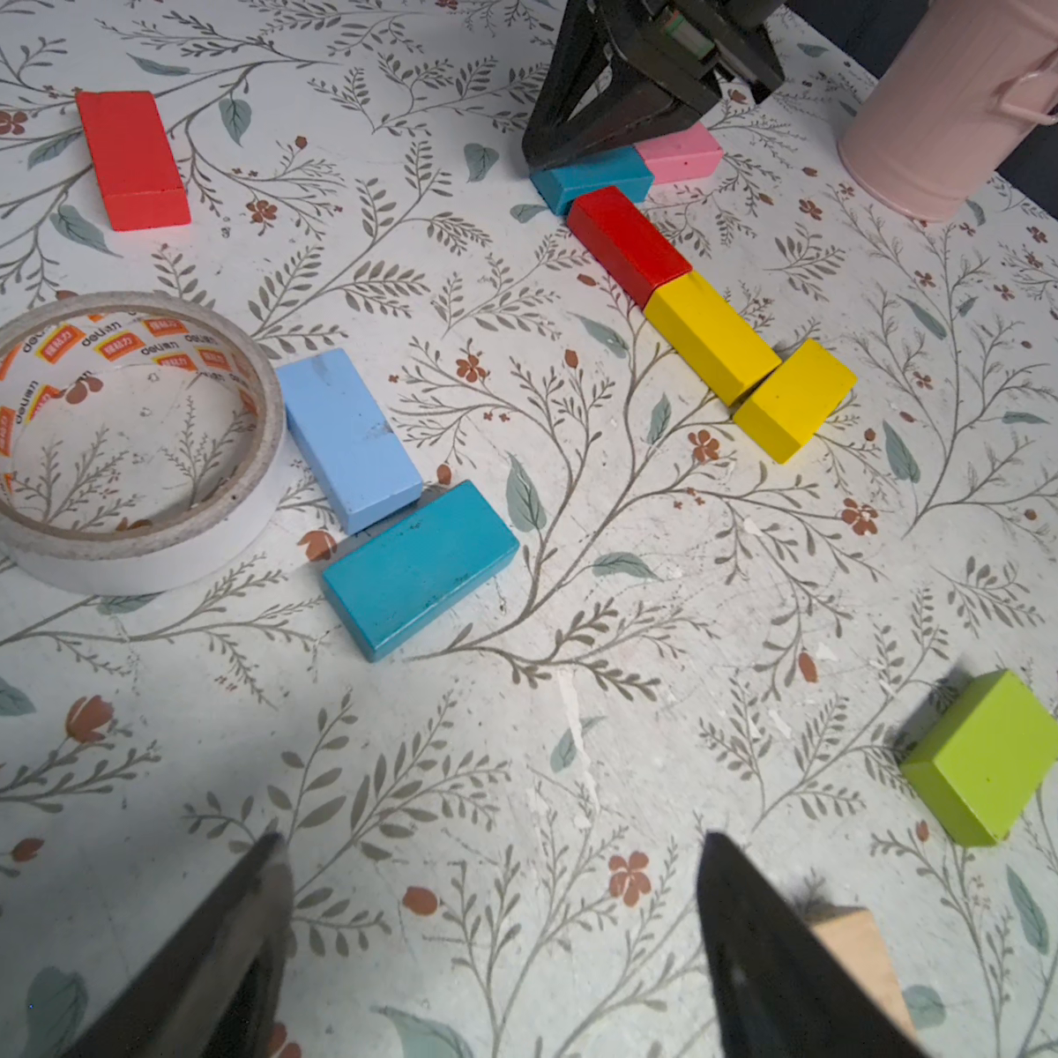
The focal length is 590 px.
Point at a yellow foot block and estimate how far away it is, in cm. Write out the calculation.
Position in the image: (795, 398)
Opposite edges: (771, 376), (822, 424)
Size in the image = sqrt((822 - 771)**2 + (424 - 376)**2) = 70 px
Actual size ~ 3.0 cm
Depth = focal length * actual size / size in the image = 590 * 3.0 / 70 = 25.3 cm
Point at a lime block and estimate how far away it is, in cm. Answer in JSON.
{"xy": [984, 756], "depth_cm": 20.7}
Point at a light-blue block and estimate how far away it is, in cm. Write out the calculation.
Position in the image: (346, 440)
Opposite edges: (303, 360), (389, 516)
Size in the image = sqrt((389 - 303)**2 + (516 - 360)**2) = 178 px
Actual size ~ 6.2 cm
Depth = focal length * actual size / size in the image = 590 * 6.2 / 178 = 20.6 cm
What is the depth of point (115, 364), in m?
0.210
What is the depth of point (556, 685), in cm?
19.8
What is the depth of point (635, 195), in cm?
32.0
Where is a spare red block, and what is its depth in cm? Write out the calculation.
Position in the image: (133, 155)
Opposite edges: (95, 168), (170, 148)
Size in the image = sqrt((170 - 95)**2 + (168 - 148)**2) = 78 px
Actual size ~ 2.9 cm
Depth = focal length * actual size / size in the image = 590 * 2.9 / 78 = 21.9 cm
